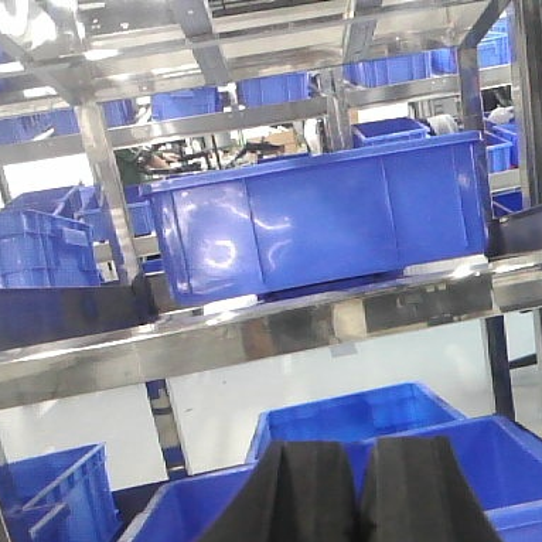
> In the real world, how wide is the large blue crate located at (283, 225)?
The real width of the large blue crate located at (283, 225) is roughly 6.5 in.
> What's the end-to-end length of the large blue crate located at (283, 225)?
The estimated length of the large blue crate located at (283, 225) is 17.1 in.
> In this picture, how far from the camera is the large blue crate located at (283, 225)?
From the viewpoint of this photo, the large blue crate located at (283, 225) is 36.8 in away.
